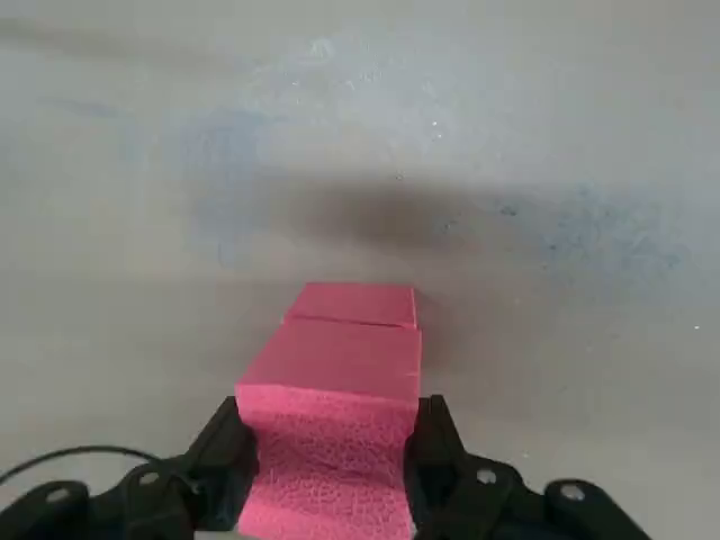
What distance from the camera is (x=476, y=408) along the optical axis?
0.269m

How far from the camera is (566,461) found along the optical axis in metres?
0.276

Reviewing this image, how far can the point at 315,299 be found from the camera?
0.738 ft

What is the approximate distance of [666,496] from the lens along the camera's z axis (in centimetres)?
27.8

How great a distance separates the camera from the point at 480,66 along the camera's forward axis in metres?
0.219

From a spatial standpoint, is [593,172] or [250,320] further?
[250,320]

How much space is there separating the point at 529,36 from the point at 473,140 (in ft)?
0.182

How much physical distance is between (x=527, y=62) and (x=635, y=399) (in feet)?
0.674

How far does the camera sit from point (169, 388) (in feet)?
0.918

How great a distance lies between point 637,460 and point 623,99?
0.712ft

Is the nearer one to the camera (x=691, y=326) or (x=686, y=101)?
(x=686, y=101)

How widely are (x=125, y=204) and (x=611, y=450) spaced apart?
0.331 meters

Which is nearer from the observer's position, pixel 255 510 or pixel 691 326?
pixel 255 510

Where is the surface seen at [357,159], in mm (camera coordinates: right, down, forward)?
(-3, -62, 235)

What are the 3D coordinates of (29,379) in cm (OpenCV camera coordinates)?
(-22.0, 6.9, 28.5)

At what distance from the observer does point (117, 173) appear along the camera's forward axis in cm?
24.5

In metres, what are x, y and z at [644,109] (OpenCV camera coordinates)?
(0.143, -0.084, 0.219)

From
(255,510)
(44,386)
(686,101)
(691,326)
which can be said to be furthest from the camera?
(44,386)

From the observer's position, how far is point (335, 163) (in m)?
0.236

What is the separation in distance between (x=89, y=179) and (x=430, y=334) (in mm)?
217

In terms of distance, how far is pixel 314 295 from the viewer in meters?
0.234

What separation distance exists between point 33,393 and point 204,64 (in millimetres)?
241

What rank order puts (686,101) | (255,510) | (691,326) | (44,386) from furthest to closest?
(44,386), (691,326), (686,101), (255,510)
